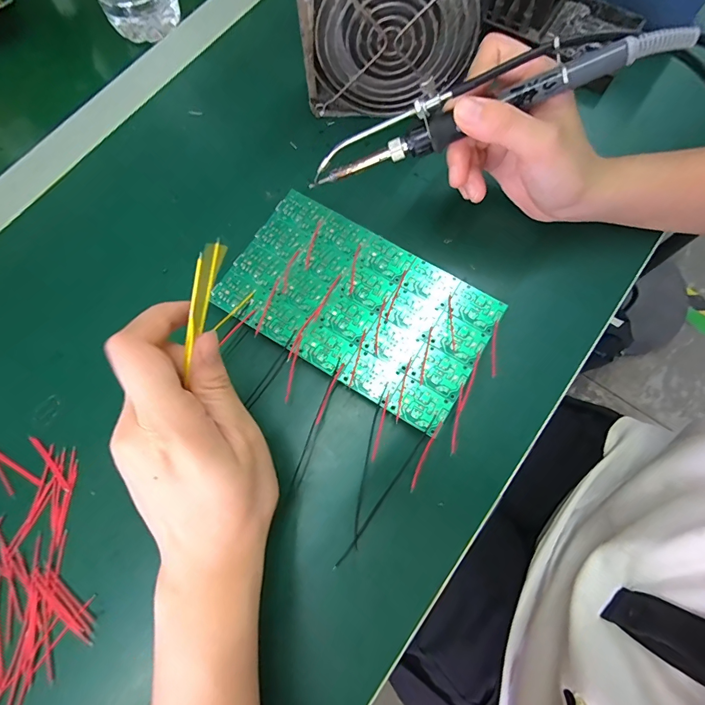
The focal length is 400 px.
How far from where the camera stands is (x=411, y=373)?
0.837ft

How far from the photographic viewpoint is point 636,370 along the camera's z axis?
40.82 inches

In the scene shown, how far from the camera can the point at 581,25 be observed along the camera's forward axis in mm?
348

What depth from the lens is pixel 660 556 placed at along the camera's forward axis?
0.220 m

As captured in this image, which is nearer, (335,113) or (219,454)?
(219,454)

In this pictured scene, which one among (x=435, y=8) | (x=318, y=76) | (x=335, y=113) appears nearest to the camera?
(x=435, y=8)

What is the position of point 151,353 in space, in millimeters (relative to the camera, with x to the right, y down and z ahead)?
(-82, 1, 163)

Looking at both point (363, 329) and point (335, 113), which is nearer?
point (363, 329)

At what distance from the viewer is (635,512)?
0.277 meters

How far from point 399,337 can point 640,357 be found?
1054 millimetres

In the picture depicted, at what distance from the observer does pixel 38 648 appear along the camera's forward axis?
0.739 feet

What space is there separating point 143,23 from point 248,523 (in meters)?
0.436

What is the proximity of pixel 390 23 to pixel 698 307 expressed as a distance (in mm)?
1248

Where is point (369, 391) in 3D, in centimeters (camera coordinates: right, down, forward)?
(1.0, 2.4, 25.2)

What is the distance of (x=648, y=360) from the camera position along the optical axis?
103.6cm

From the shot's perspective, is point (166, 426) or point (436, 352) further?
point (436, 352)

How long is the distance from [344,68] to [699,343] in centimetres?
121.8

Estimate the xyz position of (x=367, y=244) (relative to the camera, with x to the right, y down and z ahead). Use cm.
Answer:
(1.1, -7.5, 28.0)

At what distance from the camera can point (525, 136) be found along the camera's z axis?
0.221 meters

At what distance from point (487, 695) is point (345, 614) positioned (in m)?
0.188

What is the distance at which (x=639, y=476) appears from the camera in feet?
0.939

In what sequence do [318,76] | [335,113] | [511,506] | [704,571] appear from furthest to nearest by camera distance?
[511,506] → [335,113] → [318,76] → [704,571]

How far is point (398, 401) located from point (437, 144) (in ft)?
0.519
